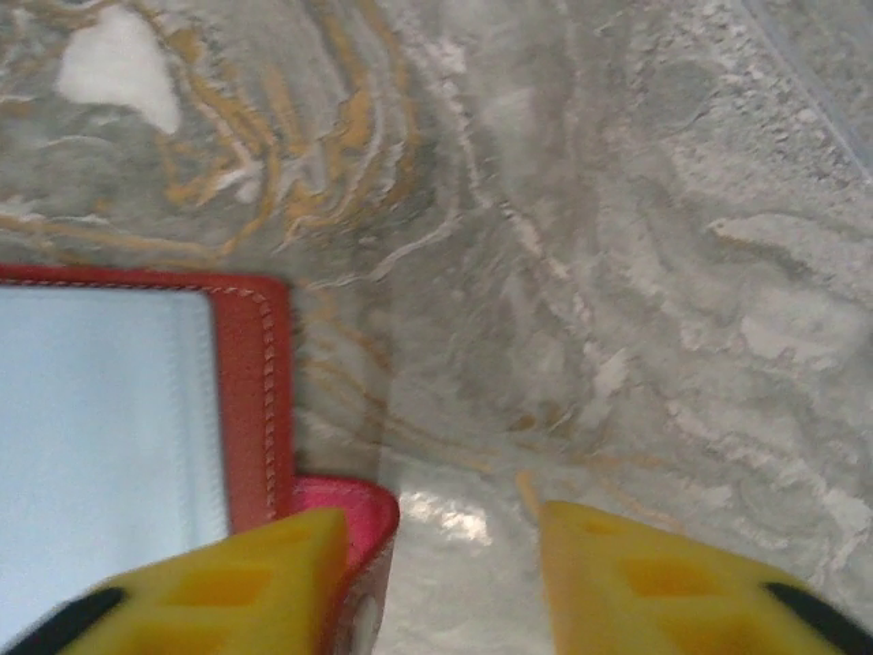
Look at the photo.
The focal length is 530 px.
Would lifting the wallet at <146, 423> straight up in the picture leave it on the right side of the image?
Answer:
no
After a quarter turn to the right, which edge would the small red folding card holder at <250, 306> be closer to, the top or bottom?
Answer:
top
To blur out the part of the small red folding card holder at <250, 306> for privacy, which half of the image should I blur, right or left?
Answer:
left
